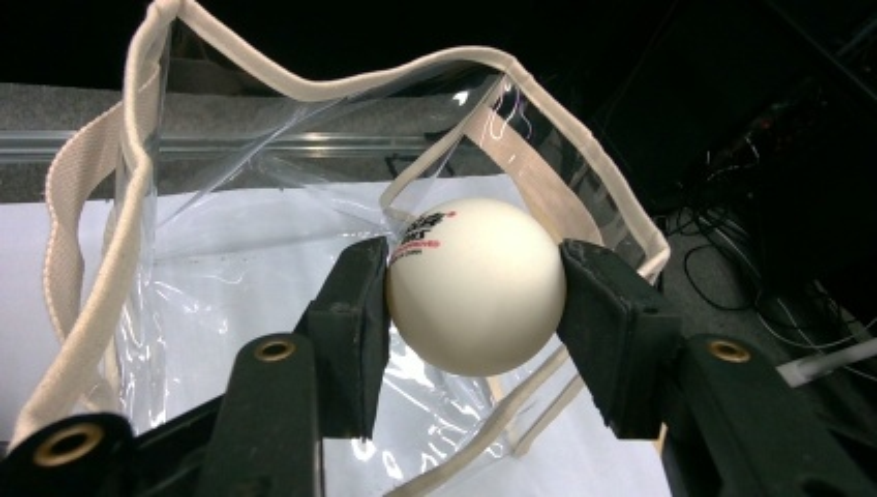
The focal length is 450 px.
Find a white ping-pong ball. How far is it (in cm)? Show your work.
Pixel: (476, 280)
Edges: (387, 286), (565, 286)
Size in the image = 565 − 387 = 178 px
Physical size ≈ 3.7 cm
Depth = focal length × physical size / size in the image = 450 × 3.7 / 178 = 9.4 cm
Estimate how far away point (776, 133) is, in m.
1.529
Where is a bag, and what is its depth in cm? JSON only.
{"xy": [205, 222], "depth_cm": 35.4}
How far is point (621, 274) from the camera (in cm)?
8.5
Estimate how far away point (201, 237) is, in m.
0.346
